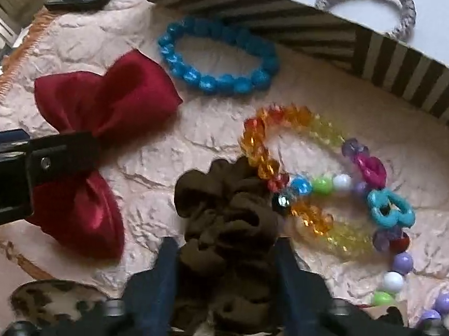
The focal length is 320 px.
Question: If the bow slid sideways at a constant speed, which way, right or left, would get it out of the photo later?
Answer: right

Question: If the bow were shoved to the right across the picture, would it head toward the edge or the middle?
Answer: the middle

